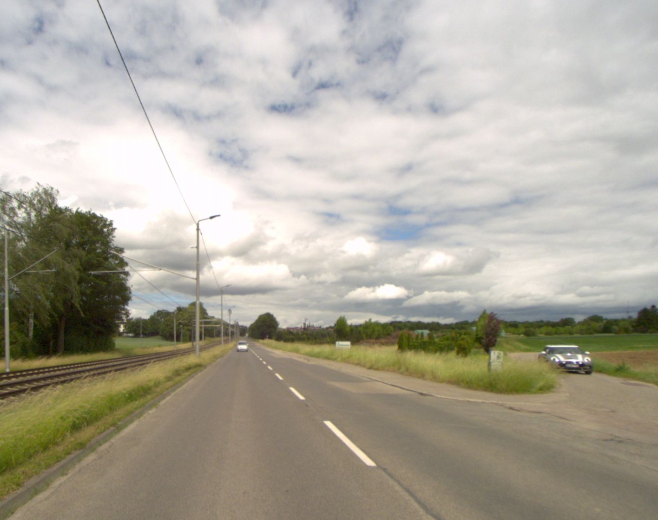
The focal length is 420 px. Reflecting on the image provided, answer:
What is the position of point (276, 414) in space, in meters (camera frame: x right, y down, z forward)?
(-1.17, 3.35, 8.85)

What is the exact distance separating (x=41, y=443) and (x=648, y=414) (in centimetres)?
1234

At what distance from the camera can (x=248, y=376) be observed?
59.4 ft

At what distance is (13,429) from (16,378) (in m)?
14.3

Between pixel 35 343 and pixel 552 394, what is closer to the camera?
pixel 552 394

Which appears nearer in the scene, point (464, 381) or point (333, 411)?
point (333, 411)

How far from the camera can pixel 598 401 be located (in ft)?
41.1

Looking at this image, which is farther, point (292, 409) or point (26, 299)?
point (26, 299)

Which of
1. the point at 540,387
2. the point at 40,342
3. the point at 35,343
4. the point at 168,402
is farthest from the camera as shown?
the point at 40,342

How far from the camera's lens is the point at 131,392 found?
8.20 metres

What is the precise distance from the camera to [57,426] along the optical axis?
5.38 meters

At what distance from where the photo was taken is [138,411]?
8485mm

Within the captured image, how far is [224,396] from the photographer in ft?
38.8

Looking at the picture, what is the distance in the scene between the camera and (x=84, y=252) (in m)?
40.2

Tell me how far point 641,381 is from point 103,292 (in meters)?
47.2

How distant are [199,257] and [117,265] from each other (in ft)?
79.0

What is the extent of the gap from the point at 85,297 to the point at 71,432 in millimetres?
44951

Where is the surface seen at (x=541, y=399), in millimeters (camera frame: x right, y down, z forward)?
(5900, 4058, 13062)

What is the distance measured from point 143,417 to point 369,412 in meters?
5.07

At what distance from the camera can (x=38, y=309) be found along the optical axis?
3321 centimetres

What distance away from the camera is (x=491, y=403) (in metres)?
11.9

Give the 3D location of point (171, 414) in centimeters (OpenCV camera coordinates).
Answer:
(-359, 347, 877)

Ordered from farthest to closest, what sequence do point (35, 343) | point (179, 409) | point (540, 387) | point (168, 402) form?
point (35, 343) > point (540, 387) > point (168, 402) > point (179, 409)
